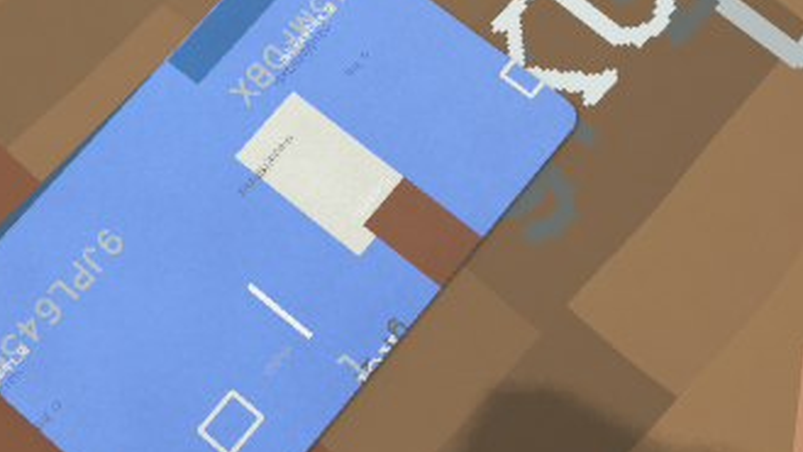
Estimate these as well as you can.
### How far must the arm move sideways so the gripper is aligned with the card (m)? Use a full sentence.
Laterally, the card lies away from the gripper tips by 0.006 meters to the left.

